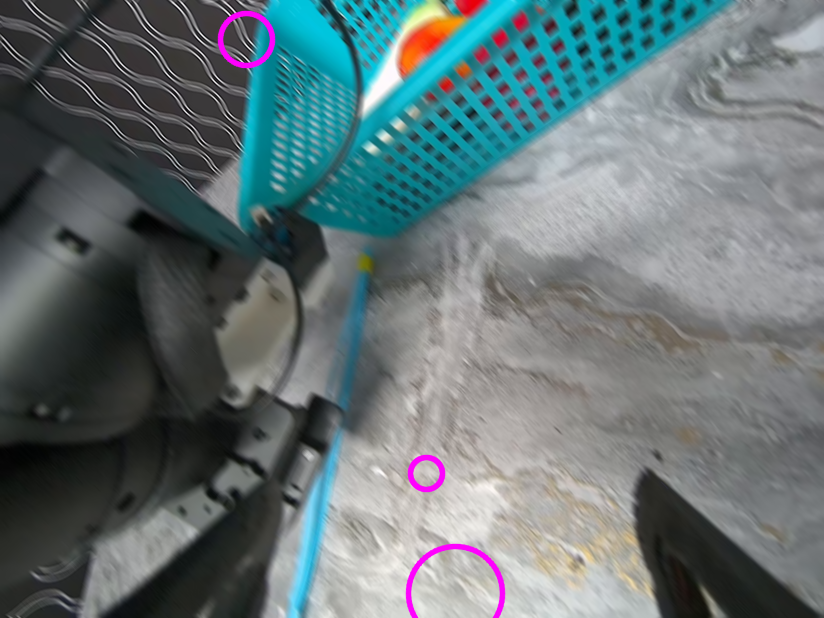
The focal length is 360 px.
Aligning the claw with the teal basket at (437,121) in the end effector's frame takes 1.0 cm to the left and 7.8 cm up.
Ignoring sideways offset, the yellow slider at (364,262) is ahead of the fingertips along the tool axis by 22.6 cm.
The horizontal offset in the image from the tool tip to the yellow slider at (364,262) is 7.9 cm to the left.
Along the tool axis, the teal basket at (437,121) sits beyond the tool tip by 15.4 cm.
